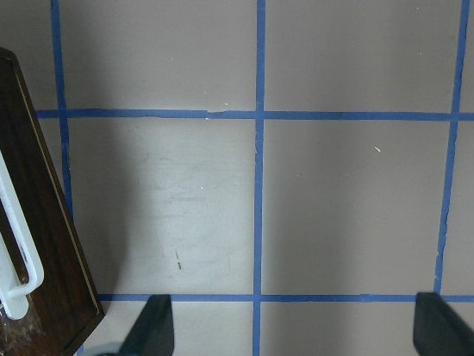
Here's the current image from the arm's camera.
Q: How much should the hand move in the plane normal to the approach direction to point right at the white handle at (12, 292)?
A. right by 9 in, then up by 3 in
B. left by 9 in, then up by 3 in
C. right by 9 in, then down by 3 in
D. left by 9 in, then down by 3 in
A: D
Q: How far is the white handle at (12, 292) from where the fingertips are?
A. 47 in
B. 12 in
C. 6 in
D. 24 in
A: B
